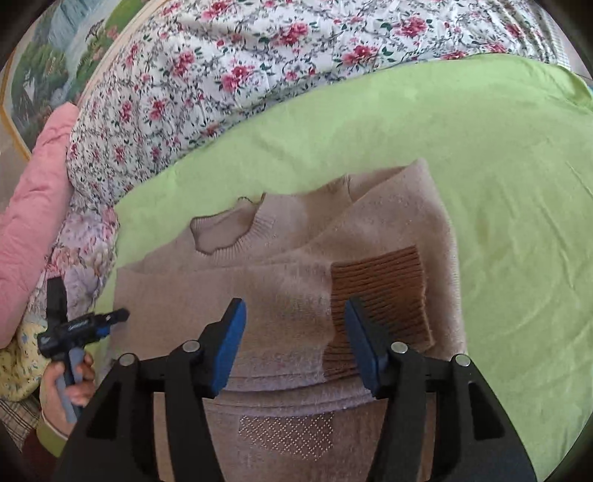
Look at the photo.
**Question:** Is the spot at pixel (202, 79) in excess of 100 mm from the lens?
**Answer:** yep

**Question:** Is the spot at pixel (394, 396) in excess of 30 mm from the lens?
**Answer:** yep

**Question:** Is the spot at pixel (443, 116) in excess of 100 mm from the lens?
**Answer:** yep

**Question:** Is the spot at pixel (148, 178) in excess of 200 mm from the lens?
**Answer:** yep

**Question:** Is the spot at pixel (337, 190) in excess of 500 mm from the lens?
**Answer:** nope

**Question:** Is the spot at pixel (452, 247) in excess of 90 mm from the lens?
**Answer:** yep

